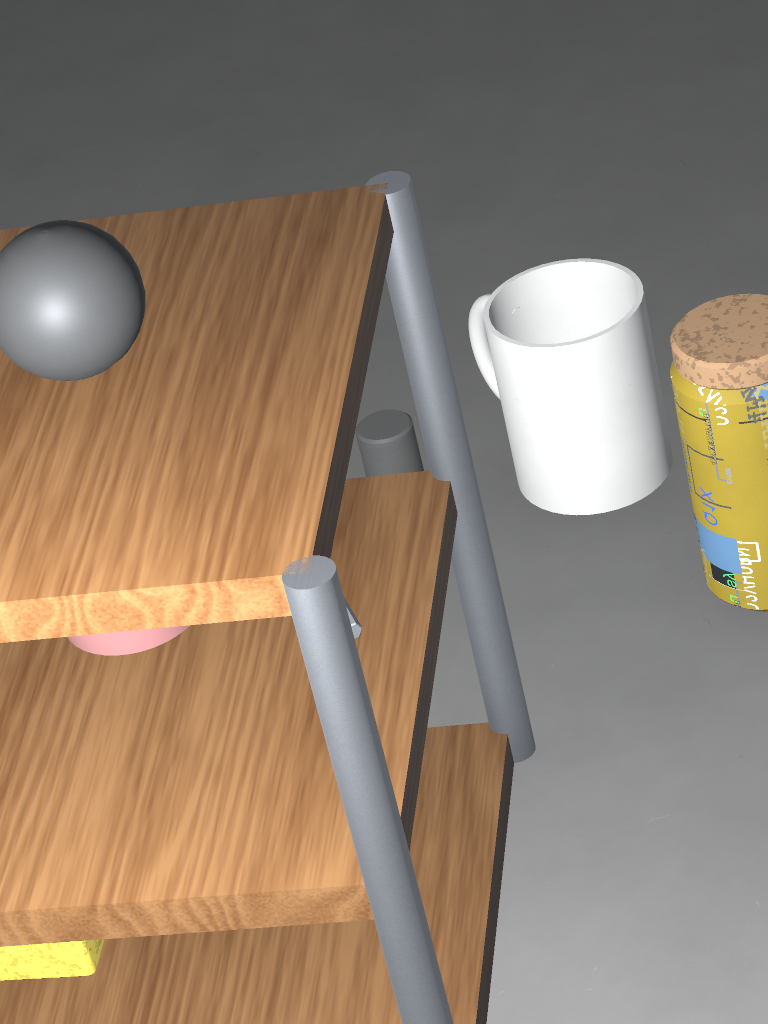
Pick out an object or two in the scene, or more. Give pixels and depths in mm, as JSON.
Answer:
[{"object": "mug", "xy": [576, 389], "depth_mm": 1534}, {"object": "ball", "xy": [68, 300], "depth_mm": 1145}]

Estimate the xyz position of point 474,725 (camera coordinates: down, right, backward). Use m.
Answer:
(0.099, 0.042, -1.430)

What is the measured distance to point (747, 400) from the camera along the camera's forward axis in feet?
4.618

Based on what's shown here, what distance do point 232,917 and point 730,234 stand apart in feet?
2.430

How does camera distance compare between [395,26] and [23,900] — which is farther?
[395,26]

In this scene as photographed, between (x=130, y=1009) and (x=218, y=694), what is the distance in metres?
0.163

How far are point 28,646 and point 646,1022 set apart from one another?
303 mm

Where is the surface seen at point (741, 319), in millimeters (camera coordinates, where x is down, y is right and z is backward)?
(-89, 166, -1428)

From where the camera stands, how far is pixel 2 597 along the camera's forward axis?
42.40 inches

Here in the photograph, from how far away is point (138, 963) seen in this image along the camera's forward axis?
1343 mm

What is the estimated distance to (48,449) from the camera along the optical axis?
1149 millimetres

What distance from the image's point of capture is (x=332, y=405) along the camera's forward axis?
44.70 inches

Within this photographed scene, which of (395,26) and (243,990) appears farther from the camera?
(395,26)

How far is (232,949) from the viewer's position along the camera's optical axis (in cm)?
133.9

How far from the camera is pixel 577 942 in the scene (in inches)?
52.19

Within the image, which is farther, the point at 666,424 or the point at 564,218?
the point at 564,218

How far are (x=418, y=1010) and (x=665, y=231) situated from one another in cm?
73.9

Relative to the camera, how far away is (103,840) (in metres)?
1.187
